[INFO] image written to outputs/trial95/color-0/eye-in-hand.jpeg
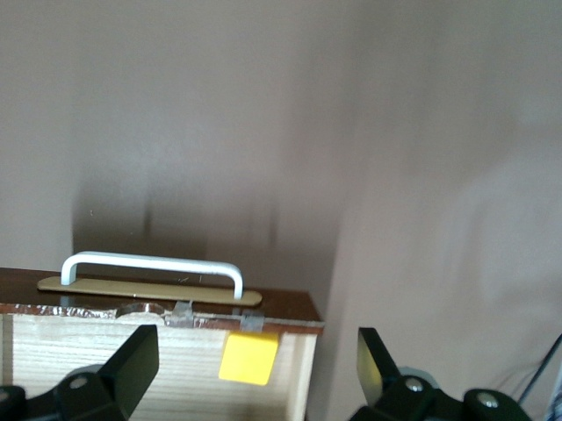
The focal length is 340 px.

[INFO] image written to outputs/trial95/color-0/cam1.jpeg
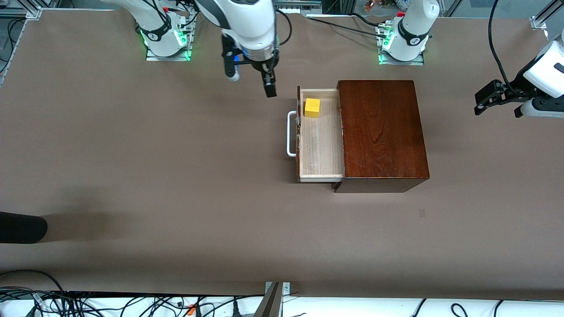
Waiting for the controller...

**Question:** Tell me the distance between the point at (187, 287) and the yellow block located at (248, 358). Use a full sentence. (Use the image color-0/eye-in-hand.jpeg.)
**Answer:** The segment joining the point at (187, 287) and the yellow block located at (248, 358) has a length of 9.2 cm.

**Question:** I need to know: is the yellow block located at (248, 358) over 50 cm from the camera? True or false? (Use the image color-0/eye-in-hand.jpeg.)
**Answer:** false

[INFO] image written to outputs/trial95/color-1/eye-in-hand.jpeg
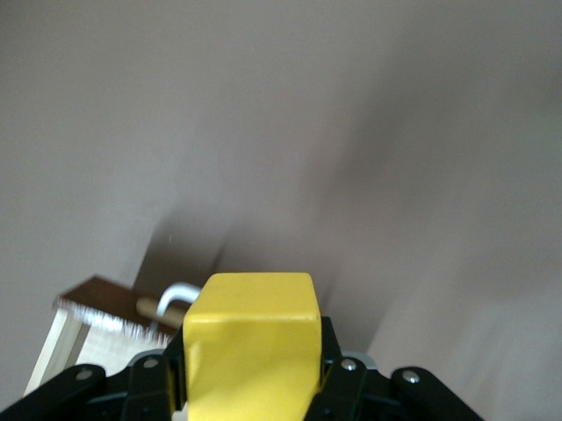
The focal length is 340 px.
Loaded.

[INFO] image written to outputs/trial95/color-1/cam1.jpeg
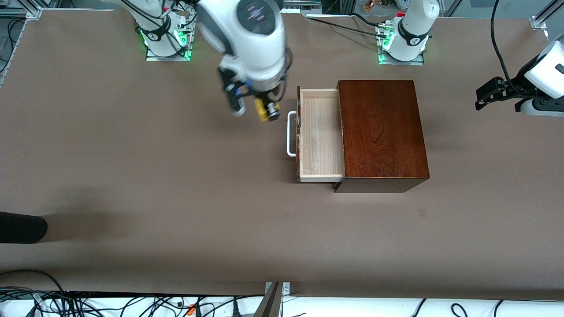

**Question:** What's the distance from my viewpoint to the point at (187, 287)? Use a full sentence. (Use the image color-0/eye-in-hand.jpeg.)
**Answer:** Seen from the camera, the point at (187, 287) lies at a depth of 33.6 cm.

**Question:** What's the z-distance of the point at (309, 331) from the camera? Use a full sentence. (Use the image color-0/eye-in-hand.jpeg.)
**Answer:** The estimated depth of the point at (309, 331) from the camera is 29.5 cm.

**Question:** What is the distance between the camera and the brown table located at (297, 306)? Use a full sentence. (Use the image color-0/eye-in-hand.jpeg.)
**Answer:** Along the camera's viewing axis, the brown table located at (297, 306) is 32.7 cm out.

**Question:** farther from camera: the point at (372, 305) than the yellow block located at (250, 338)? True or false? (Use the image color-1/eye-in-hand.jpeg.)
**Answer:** true

